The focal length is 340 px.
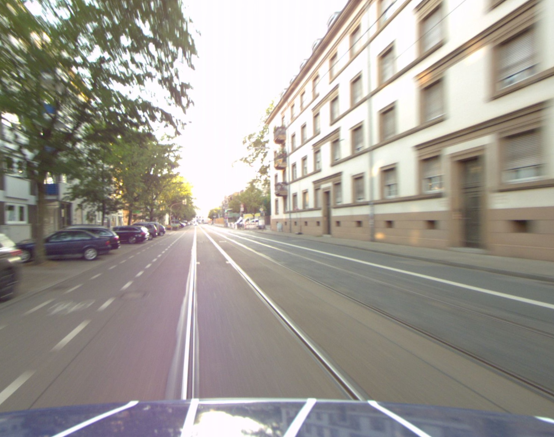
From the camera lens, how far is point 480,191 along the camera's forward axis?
49.8ft

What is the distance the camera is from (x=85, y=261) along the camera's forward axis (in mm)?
14056

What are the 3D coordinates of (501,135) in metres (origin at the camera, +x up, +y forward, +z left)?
(2.78, 13.87, -7.22)

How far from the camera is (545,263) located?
12499 millimetres

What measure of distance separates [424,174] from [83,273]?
51.0 feet

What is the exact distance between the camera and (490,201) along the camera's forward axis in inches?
565

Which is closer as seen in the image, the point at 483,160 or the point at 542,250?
the point at 542,250

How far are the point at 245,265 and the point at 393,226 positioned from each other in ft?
35.5

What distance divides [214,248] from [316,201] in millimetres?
13407

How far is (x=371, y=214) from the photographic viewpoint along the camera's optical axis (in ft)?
73.0

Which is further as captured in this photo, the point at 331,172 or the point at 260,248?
the point at 331,172

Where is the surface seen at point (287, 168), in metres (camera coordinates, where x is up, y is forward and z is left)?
(5.65, 40.89, -0.62)

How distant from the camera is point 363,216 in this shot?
23.4 meters

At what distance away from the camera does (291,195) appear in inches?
1546

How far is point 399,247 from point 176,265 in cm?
1200

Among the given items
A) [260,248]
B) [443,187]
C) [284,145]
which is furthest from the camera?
[284,145]

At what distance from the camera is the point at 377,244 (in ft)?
70.3

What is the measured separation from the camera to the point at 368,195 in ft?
74.8

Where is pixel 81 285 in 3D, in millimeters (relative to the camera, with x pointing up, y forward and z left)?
(-1923, 8851, 5597)

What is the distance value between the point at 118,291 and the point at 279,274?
4891mm

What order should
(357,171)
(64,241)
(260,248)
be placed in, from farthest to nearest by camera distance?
(357,171) > (260,248) > (64,241)

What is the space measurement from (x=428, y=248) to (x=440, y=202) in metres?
2.19

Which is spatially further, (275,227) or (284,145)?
(275,227)
